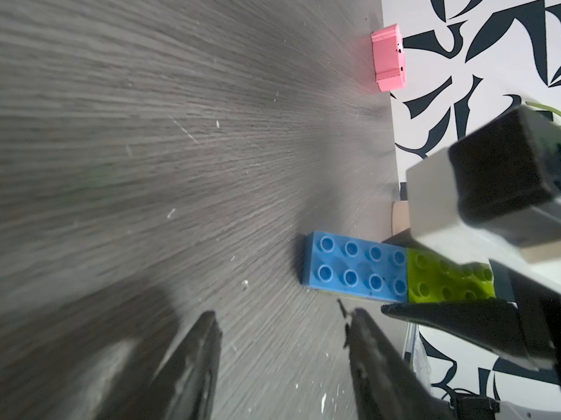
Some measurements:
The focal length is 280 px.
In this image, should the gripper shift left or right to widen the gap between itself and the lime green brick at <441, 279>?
Left.

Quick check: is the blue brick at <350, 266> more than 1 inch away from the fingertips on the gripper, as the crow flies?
Yes.

